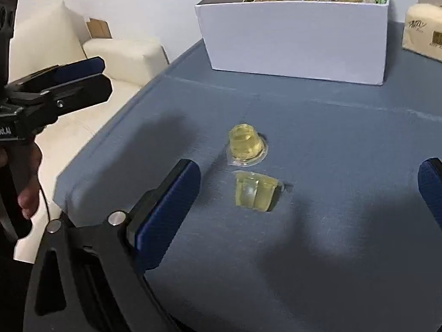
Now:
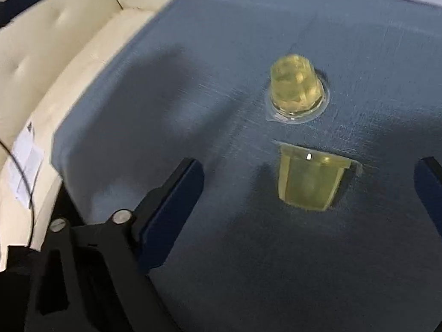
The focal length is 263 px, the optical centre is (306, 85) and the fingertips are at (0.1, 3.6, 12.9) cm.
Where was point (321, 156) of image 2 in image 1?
[261, 178]
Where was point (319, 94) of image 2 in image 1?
[261, 148]
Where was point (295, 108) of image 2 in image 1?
[245, 157]
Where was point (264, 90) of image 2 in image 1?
[226, 146]
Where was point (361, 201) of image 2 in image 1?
[287, 207]
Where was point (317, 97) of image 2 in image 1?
[259, 150]
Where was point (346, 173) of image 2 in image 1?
[276, 189]
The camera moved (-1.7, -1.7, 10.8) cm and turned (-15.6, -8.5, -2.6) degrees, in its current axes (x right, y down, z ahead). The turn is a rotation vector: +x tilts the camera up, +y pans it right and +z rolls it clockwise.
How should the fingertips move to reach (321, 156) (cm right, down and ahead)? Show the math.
In image 1: (261, 178)
Lens distortion: too large to triangulate
Estimated depth: about 12.8 cm
Right of the camera: about 0.8 cm
Down from the camera: about 3.6 cm
Offset = (right, down, depth) - fingertips = (0.8, 3.6, 12.8) - (0.1, 3.6, 12.9) = (0.7, 0.0, -0.1) cm
Would closing now pinch that exact spot? yes
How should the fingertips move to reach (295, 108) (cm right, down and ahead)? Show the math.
In image 1: (245, 157)
Lens distortion: too large to triangulate
Estimated depth: about 17.5 cm
Right of the camera = (x - centre x) * depth / focal length = (295 - 306) * 17.5 / 263 = -0.7 cm
Down from the camera = (y - centre y) * depth / focal length = (108 - 85) * 17.5 / 263 = 1.5 cm
Offset = (right, down, depth) - fingertips = (-0.7, 1.5, 17.5) - (0.1, 3.6, 12.9) = (-0.8, -2.1, 4.6) cm
Would closing now pinch that exact spot? no
